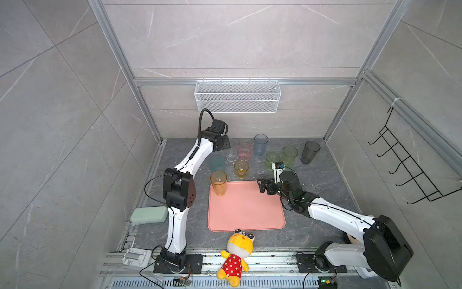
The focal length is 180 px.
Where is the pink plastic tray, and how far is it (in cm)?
(242, 203), 92.7 cm
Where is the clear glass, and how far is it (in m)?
(231, 158), 1.094 m
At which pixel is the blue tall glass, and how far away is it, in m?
(260, 141), 1.034 m
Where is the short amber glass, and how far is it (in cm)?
(241, 167), 104.7 cm
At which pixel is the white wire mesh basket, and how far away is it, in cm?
(220, 99), 95.8 cm
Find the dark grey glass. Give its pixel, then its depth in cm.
(311, 148), 100.5 cm
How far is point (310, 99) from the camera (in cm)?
104.3
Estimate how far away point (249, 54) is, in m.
0.847
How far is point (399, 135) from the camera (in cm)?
73.7
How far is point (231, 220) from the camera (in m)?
0.874
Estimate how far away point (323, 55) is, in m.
0.855
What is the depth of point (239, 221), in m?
0.869
